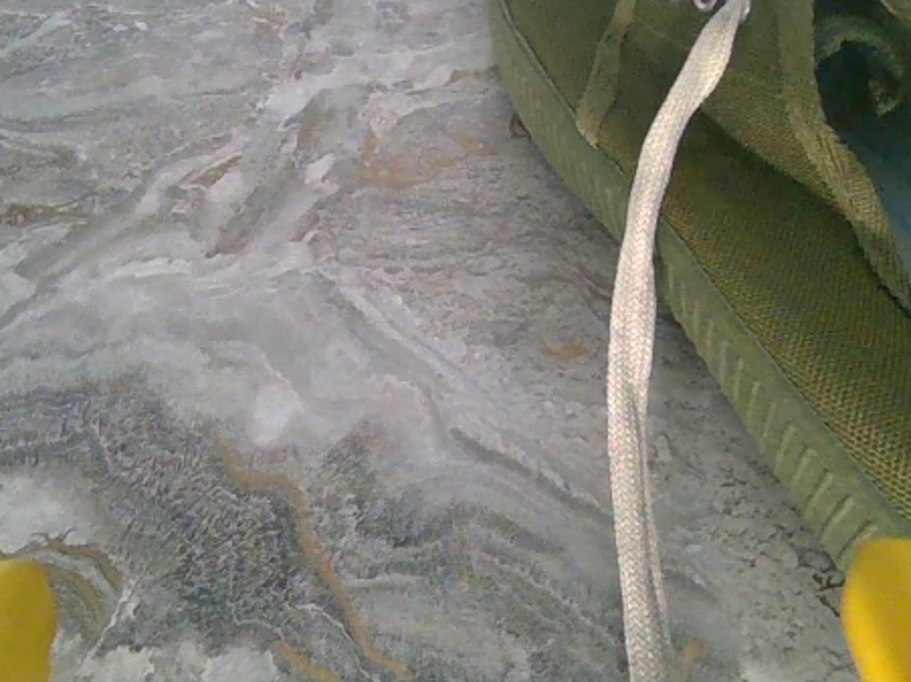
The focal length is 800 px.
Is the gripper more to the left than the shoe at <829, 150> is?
Yes

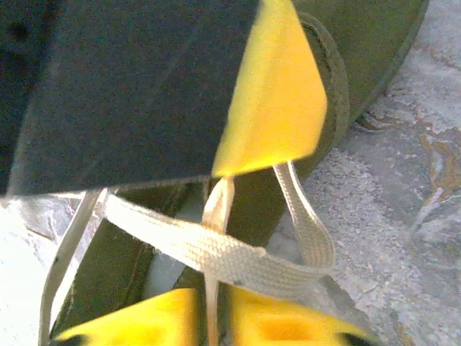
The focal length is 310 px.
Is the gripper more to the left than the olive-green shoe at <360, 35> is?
Yes

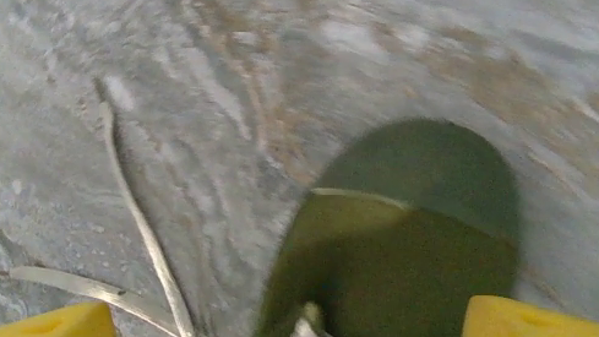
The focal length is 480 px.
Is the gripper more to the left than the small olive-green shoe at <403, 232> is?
Yes

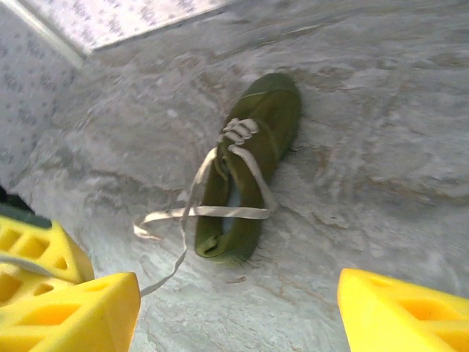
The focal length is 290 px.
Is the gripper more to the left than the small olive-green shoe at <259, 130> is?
Yes

